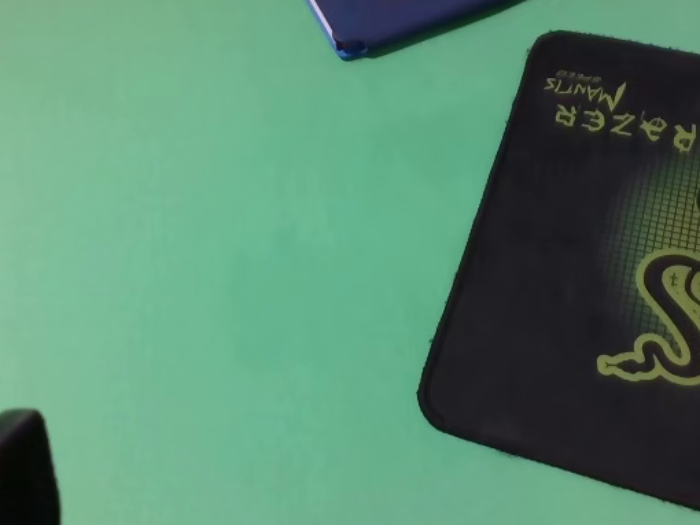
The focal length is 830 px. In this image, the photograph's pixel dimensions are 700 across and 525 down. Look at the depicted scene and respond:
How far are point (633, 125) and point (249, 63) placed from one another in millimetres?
220

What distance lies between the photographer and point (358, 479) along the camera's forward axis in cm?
36.2

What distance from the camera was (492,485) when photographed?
0.35m

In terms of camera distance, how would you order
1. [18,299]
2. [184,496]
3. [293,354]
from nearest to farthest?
[184,496]
[293,354]
[18,299]

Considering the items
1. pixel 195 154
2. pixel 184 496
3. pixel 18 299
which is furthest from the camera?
pixel 195 154

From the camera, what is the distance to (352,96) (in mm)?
471

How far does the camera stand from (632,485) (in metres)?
0.35

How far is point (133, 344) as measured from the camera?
0.40 m

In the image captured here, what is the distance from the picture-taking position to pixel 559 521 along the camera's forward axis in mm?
346

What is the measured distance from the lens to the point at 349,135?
45.8 cm

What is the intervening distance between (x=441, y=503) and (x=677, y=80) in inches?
10.44

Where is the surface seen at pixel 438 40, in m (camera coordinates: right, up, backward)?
(0.052, 0.130, -0.488)

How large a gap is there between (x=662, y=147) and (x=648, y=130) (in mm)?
12

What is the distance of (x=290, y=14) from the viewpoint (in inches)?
20.04

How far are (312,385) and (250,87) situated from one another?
190 mm

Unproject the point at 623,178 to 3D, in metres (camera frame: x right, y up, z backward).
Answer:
(0.139, 0.043, -0.425)

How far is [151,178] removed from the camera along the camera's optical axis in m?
0.45

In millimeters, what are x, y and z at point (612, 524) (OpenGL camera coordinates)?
(107, -106, -344)

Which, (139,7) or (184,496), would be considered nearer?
(184,496)

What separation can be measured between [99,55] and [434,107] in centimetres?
20.6

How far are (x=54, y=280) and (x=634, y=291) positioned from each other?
0.28 metres

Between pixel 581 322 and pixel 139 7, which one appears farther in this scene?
pixel 139 7

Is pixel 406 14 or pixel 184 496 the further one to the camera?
pixel 406 14
